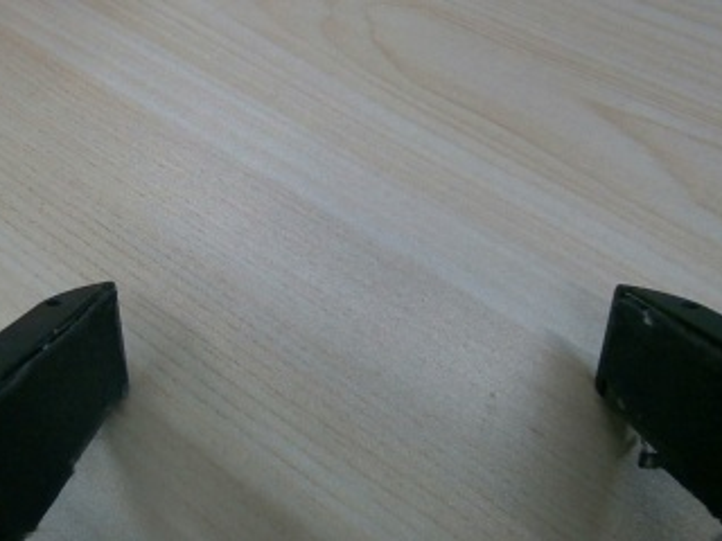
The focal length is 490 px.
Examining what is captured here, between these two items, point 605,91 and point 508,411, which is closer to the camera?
point 508,411

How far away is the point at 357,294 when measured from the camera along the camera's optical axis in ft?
0.36

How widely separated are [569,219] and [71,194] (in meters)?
0.12

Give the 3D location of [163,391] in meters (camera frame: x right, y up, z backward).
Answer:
(-0.041, -0.025, -0.098)

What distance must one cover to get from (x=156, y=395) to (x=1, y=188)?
71 mm

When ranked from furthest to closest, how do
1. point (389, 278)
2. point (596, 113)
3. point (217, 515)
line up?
point (596, 113) → point (389, 278) → point (217, 515)

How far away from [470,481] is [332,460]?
26 mm

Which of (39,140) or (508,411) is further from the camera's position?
(39,140)

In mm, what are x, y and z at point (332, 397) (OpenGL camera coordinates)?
(-6, -26, -100)

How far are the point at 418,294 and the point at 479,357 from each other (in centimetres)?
1.9

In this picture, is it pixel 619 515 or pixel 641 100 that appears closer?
pixel 619 515

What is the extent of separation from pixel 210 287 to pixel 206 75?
2.69 inches

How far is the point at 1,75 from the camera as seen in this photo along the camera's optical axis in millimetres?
134

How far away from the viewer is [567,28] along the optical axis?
0.16m

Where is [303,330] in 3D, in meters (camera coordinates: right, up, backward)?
(-0.013, -0.013, -0.106)

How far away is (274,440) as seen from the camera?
9.5cm

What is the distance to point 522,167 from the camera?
130mm

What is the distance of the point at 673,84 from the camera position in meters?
0.15

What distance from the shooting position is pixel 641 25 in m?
0.16

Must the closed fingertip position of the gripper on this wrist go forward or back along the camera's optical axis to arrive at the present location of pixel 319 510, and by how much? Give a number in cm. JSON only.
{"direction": "back", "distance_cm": 2.2}

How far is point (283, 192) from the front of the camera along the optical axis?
0.12 metres

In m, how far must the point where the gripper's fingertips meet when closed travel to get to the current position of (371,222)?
0.02

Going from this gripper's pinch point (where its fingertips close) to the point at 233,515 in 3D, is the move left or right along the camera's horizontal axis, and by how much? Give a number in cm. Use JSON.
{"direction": "left", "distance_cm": 2.2}

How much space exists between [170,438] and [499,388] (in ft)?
0.22

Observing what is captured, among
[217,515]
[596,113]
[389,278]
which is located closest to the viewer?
[217,515]

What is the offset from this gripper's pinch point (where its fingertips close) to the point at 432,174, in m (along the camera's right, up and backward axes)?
(0.019, 0.031, -0.015)

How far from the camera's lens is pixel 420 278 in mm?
114
